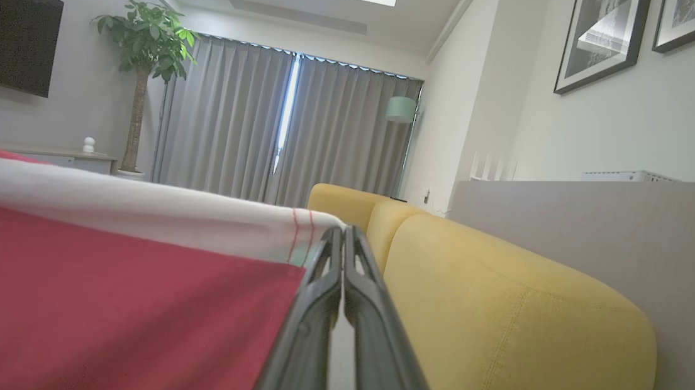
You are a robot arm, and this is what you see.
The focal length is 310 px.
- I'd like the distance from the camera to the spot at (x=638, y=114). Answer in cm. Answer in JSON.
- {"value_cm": 99.6}
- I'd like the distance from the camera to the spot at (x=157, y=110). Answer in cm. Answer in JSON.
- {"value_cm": 356.8}
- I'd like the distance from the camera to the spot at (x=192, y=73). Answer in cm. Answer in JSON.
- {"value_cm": 368.0}
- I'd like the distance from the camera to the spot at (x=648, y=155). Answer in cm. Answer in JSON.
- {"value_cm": 92.5}
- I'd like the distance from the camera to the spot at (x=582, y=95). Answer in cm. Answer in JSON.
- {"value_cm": 129.3}
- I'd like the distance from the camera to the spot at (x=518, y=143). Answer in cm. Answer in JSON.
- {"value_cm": 172.4}
